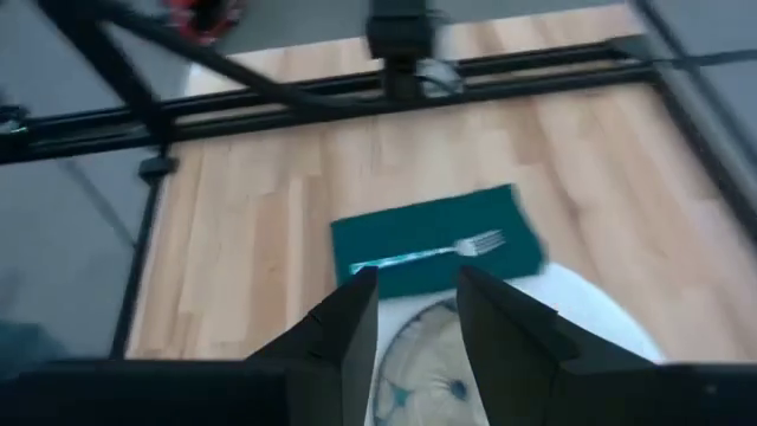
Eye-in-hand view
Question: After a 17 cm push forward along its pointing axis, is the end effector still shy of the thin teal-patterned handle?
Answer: yes

